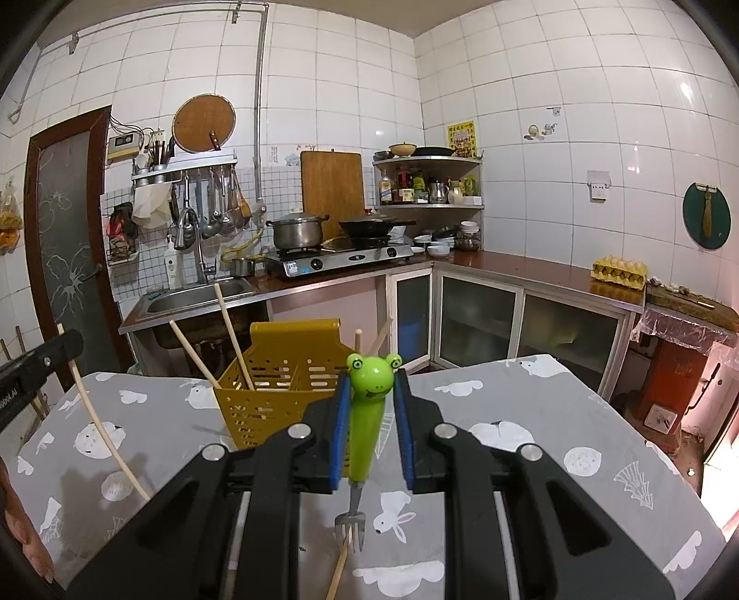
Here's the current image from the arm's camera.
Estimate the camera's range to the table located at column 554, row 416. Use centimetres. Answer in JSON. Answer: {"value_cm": 33.7}
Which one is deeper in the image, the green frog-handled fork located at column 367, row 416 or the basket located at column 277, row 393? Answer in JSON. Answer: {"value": "basket"}
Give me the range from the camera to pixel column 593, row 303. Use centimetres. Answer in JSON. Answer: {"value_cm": 85.0}
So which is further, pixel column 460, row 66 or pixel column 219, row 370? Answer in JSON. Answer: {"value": "pixel column 460, row 66"}
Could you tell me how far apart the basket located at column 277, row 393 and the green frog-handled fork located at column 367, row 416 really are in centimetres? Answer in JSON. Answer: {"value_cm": 16.3}
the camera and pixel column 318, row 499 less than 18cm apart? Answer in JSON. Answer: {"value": false}
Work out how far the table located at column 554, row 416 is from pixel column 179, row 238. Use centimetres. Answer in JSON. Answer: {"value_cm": 135.5}
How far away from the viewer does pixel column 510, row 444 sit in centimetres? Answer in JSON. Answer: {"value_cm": 30.6}
